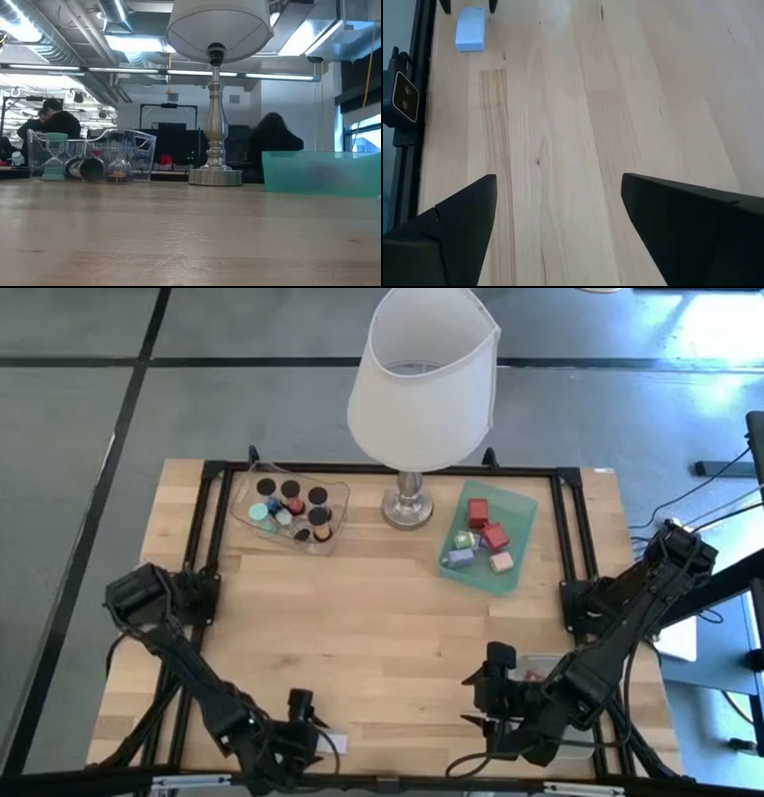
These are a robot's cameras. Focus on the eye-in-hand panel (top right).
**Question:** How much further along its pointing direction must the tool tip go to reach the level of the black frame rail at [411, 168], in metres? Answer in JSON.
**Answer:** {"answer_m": 0.150}

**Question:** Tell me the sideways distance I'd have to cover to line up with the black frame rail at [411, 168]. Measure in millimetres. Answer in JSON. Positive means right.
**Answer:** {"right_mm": -146}

